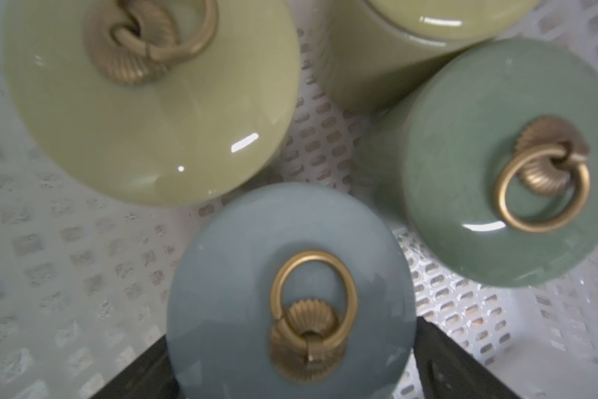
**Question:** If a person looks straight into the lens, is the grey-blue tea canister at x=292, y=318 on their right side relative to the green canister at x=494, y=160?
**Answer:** yes

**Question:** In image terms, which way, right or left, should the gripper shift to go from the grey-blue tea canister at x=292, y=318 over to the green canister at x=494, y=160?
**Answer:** right

